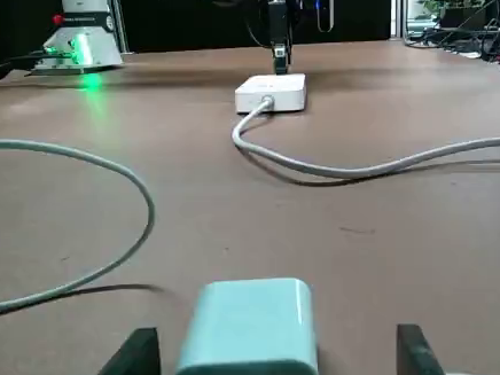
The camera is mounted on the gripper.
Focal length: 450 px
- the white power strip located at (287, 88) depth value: 56 cm
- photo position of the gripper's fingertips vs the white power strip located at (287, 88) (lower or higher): lower
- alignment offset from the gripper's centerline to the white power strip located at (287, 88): left: 2 cm / up: 12 cm
